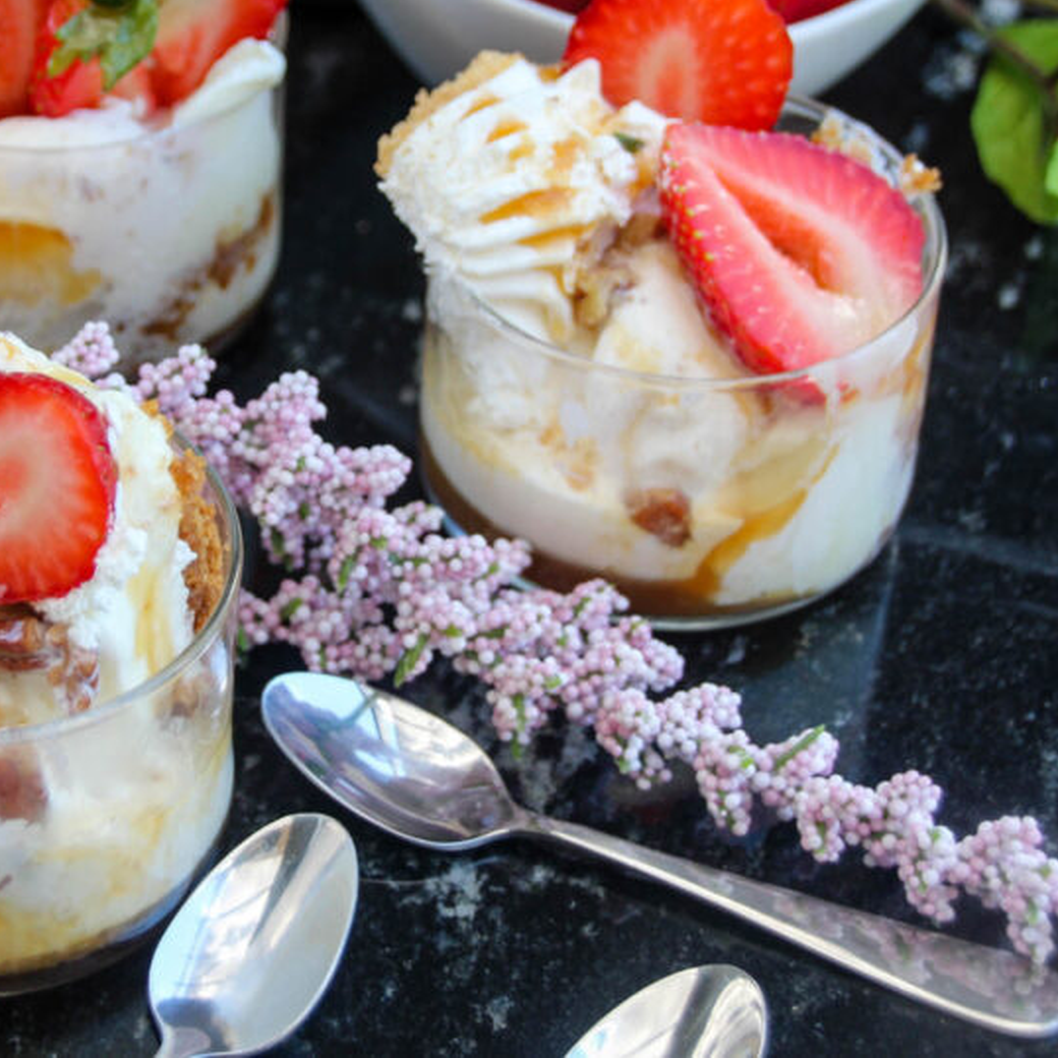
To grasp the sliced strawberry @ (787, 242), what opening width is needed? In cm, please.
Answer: 3.4cm
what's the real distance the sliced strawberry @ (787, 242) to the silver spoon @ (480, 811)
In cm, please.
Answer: 10.2cm
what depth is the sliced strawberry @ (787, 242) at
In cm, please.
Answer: 55.7cm
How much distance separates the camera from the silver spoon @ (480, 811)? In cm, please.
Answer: 53.3cm
